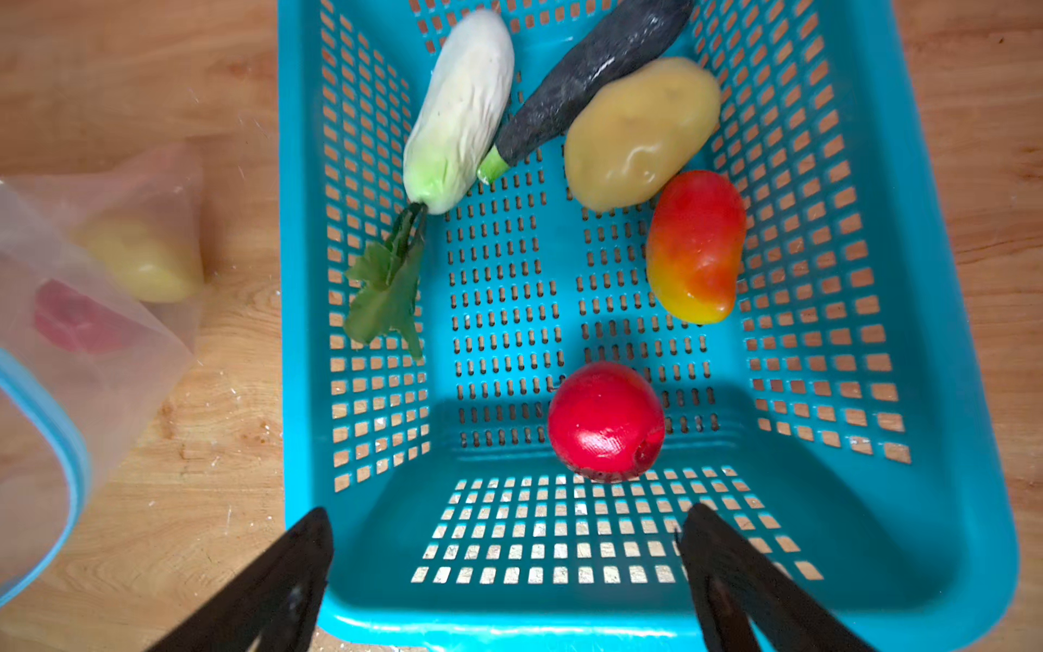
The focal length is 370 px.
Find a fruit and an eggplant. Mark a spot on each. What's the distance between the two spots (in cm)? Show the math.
Fruit: pixel (606, 424), depth ≈ 18.3 cm
Eggplant: pixel (642, 25), depth ≈ 22.2 cm
Offset in the image plane ≈ 21.8 cm
Depth offset = 22.2 - 18.3 = 3.9 cm
Distance = √(offset in the image plane² + depth offset²) = √(21.8² + 3.9²) = 22.1 cm
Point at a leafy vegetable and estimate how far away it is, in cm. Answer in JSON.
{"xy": [385, 268], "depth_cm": 20.4}
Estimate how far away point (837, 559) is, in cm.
14.2
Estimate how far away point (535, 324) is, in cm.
25.1
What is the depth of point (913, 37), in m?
0.23
